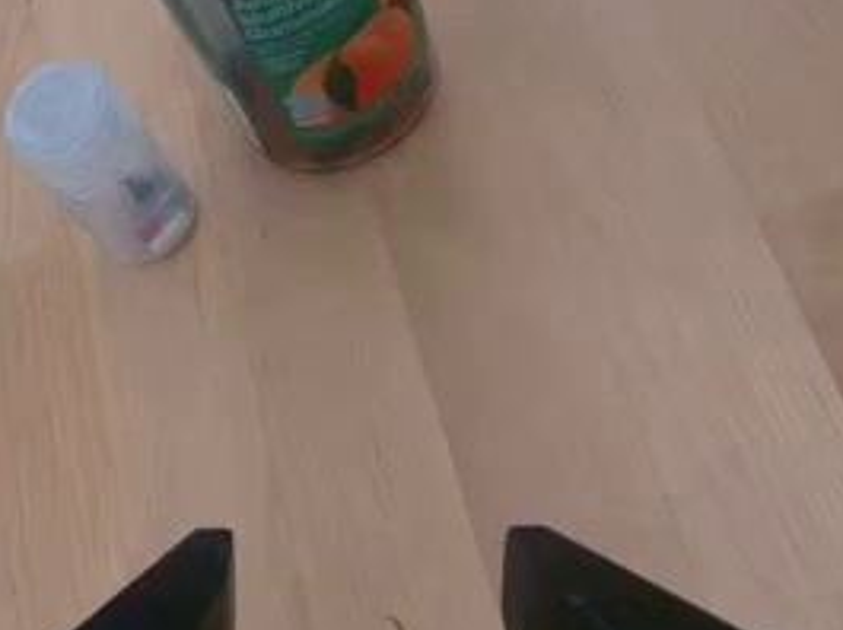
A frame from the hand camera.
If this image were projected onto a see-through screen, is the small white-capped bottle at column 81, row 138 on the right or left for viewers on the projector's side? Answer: left
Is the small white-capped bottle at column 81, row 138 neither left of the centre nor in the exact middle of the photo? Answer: no
